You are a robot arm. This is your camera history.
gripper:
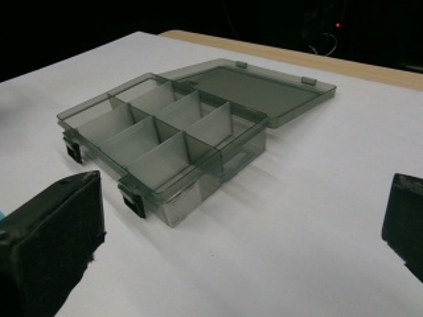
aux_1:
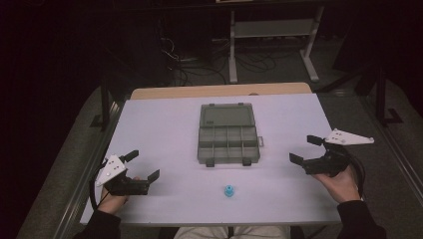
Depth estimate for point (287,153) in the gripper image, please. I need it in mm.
285 mm
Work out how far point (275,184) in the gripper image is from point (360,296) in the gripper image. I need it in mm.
109 mm
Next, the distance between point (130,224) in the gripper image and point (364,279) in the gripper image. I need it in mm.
177 mm
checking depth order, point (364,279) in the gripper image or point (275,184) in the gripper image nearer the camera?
point (364,279) in the gripper image
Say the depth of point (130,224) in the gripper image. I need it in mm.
242 mm
